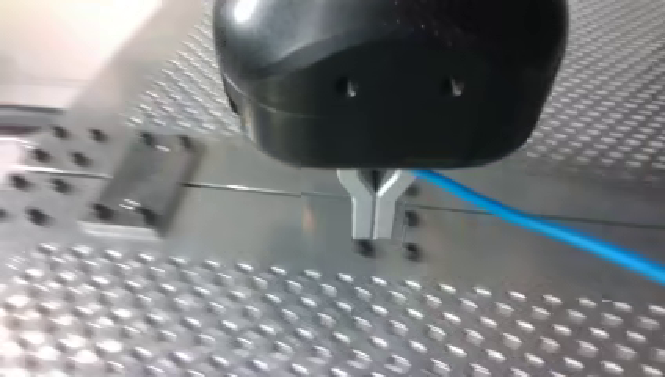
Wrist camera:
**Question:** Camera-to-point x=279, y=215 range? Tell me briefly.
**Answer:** 31.8 cm, roughly.

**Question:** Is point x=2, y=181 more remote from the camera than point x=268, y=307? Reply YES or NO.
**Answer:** YES

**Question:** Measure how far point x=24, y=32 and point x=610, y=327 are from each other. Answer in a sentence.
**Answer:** The distance is about 186.4 cm.

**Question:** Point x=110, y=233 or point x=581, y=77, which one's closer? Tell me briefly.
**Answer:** point x=110, y=233

